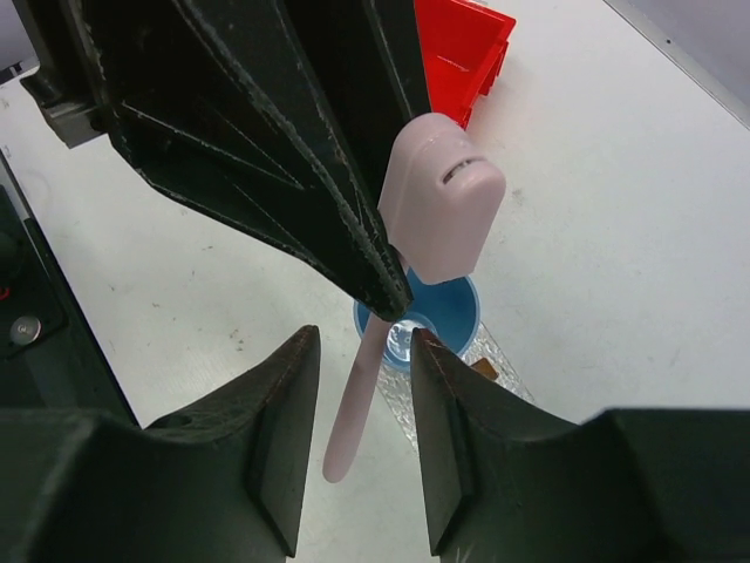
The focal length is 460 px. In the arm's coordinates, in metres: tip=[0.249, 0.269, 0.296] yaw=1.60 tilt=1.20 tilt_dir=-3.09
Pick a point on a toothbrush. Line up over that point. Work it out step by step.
Toothbrush: pixel (441, 196)
Going straight down, the gripper lands at: (363, 337)
Error right in the picture ≈ 0.018 m
Error up in the picture ≈ 0.012 m
Picture right, in the arm's axes = (cos(yaw), sin(yaw)) = (cos(1.60), sin(1.60)) = (-0.029, 1.000)
Picture up, in the arm's axes = (-sin(yaw), cos(yaw)) = (-1.000, -0.029)
Move = error right × picture right + error up × picture up = 0.018 × (-0.029, 1.000) + 0.012 × (-1.000, -0.029) = (-0.013, 0.018) m
Target = tip + move = (0.249, 0.269) + (-0.013, 0.018) = (0.236, 0.287) m
Distance to move = √((-0.013)² + 0.018²) = 0.022 m
Lined up to begin with (within 0.02 m)? 0.022 ≥ 0.02, so no
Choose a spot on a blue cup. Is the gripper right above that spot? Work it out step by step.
Blue cup: pixel (443, 307)
Going straight down, the gripper lands at: (363, 337)
Error right in the picture ≈ 0.054 m
Error up in the picture ≈ 0.074 m
Picture right, in the arm's axes = (cos(yaw), sin(yaw)) = (cos(1.60), sin(1.60)) = (-0.029, 1.000)
Picture up, in the arm's axes = (-sin(yaw), cos(yaw)) = (-1.000, -0.029)
Move = error right × picture right + error up × picture up = 0.054 × (-0.029, 1.000) + 0.074 × (-1.000, -0.029) = (-0.076, 0.052) m
Target = tip + move = (0.249, 0.269) + (-0.076, 0.052) = (0.173, 0.321) m
Distance to move = √((-0.076)² + 0.052²) = 0.092 m
Lined up (within 0.02 m)? 0.092 ≥ 0.02, so no
